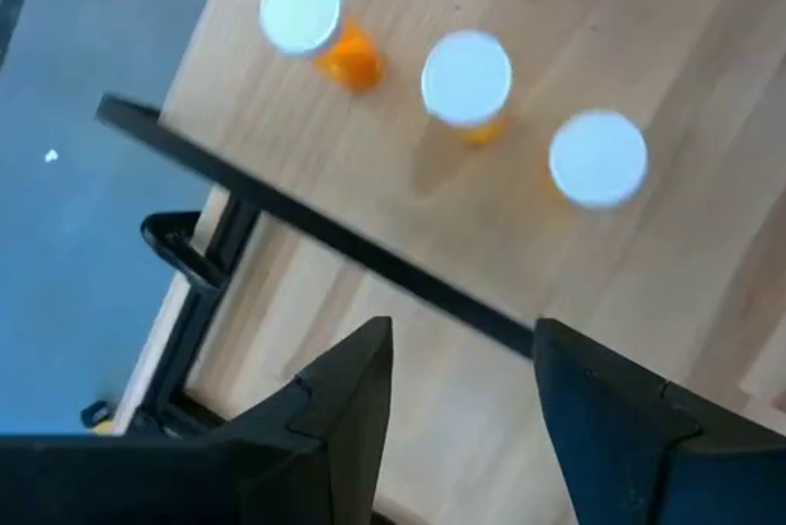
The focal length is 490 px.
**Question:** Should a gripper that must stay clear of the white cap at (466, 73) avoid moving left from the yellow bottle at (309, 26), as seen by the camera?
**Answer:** no

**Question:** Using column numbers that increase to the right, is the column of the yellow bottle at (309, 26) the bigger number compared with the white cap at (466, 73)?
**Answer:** no

